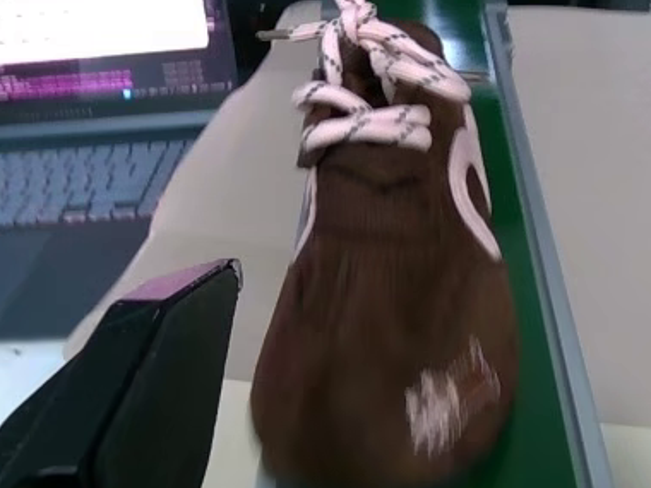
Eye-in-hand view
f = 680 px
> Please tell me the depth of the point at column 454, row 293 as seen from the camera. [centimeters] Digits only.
13.4
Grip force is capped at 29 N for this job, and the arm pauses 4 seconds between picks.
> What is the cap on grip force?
29 N
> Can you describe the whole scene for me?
A brown shoe with pale, dark-flecked laces sits over a green strip with a grey metal edge. An open laptop is at the upper left, and a dark gripper part reaches in from the lower left. The surfaces around them are pale.
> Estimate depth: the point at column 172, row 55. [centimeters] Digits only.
55.7
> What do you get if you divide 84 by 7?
Dividing 84 by 7 gives 12.
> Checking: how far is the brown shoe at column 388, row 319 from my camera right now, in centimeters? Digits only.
13.1
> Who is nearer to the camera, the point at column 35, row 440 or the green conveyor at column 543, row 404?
point at column 35, row 440
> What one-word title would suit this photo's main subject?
Shoe
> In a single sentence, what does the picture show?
The picture shows a brown laced shoe seen from above on a green strip, with a laptop and part of a dark gripper to the left.
